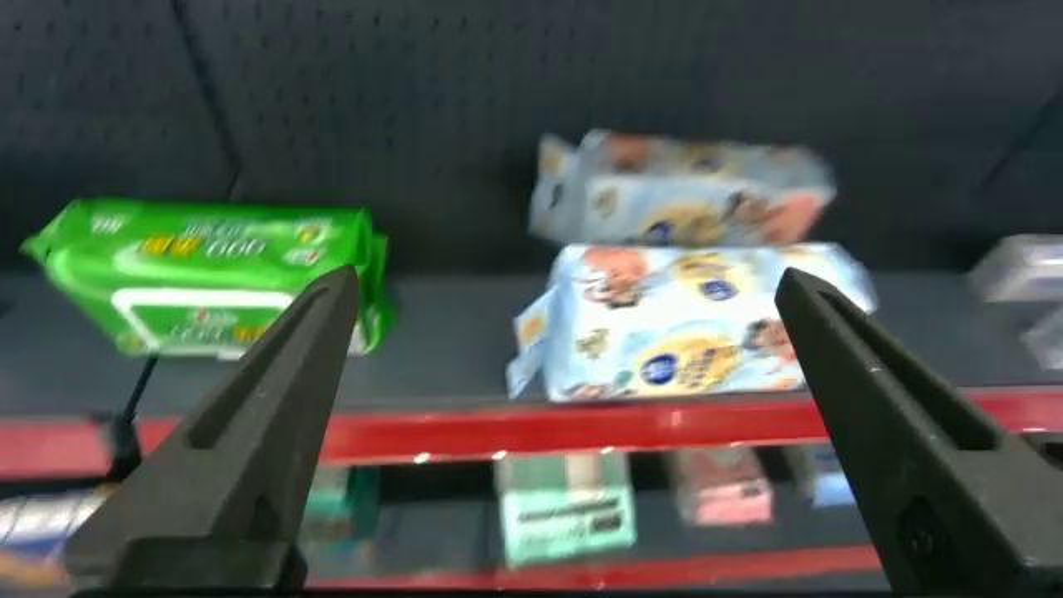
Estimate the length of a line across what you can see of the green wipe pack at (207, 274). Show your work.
Physical size ≈ 10.6 cm
Edges: (204, 355), (210, 202)
Size in the image = √((210 − 204)² + (355 − 202)²) = 153 px
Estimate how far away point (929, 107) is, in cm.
57.6
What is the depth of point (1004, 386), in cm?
44.6
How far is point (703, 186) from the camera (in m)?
0.45
